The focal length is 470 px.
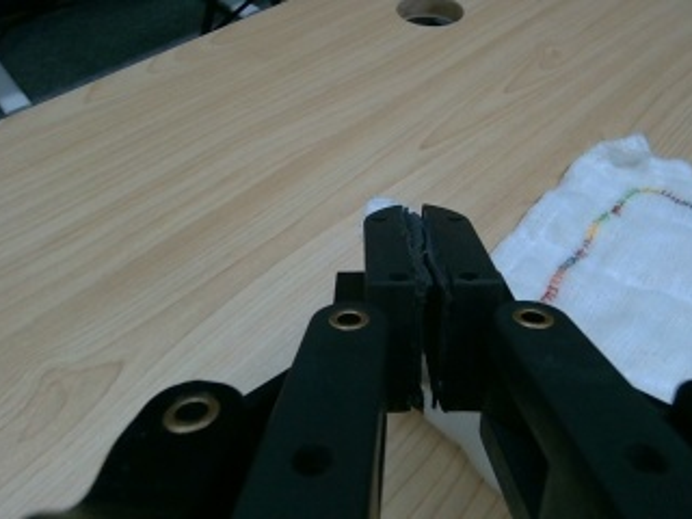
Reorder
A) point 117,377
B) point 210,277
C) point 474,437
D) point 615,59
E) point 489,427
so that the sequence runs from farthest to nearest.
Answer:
point 615,59
point 210,277
point 117,377
point 474,437
point 489,427

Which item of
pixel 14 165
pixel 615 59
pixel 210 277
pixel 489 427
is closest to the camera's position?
pixel 489 427

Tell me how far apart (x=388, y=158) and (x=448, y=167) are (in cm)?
3.2

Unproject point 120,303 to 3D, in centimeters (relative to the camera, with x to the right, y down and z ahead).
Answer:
(-9.2, 1.8, 19.9)

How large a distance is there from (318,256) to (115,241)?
9.3 centimetres

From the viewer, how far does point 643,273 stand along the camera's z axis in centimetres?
19.7

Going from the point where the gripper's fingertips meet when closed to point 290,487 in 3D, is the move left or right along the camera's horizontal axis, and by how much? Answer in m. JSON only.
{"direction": "left", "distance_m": 0.019}

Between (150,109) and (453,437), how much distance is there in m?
0.242

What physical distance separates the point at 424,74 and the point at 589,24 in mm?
143

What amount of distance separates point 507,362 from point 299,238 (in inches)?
6.05

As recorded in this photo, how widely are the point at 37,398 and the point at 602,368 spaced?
0.616ft

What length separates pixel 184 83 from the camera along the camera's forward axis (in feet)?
0.965

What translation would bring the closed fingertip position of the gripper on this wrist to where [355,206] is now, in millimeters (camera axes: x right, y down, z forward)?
(-8, -21, 120)

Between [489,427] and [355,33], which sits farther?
[355,33]

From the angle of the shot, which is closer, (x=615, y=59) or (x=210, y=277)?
(x=210, y=277)

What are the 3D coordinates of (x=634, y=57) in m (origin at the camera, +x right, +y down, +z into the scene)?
(0.195, -0.137, 0.301)

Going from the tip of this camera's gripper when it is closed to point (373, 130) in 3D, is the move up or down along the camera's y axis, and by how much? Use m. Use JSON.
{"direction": "up", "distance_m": 0.067}

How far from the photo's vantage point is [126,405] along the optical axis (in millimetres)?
173

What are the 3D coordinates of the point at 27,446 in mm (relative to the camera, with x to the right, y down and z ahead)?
(-107, 63, 166)

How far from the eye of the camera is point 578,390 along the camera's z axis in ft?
0.194

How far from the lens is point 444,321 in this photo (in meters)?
0.085

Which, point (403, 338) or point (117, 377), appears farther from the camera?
point (117, 377)

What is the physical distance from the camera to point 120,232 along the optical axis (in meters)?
0.222

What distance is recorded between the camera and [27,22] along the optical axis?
166.3 centimetres

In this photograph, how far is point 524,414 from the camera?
65 millimetres

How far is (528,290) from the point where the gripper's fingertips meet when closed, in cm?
10.8

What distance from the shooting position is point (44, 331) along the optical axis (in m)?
0.192
